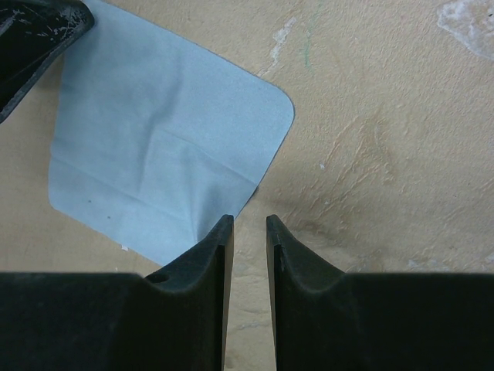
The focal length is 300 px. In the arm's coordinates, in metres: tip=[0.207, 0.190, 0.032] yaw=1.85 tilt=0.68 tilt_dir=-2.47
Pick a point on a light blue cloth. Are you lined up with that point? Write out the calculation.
Light blue cloth: at (170, 134)
Where the gripper would land if it went straight down: (261, 207)
Error right in the image ≈ -0.053 m
Error up in the image ≈ 0.039 m
Image right, in the arm's axes = (cos(yaw), sin(yaw)) = (cos(1.85), sin(1.85)) = (-0.276, 0.961)
Image up, in the arm's axes = (-sin(yaw), cos(yaw)) = (-0.961, -0.276)
Move = error right * image right + error up * image up = -0.053 * (-0.276, 0.961) + 0.039 * (-0.961, -0.276) = (-0.023, -0.062) m
New position = tip + move = (0.207, 0.190) + (-0.023, -0.062) = (0.184, 0.128) m
Length of the move = sqrt((-0.023)^2 + (-0.062)^2) = 0.066 m
Lined up (within 0.02 m)? 0.066 >= 0.02, so no
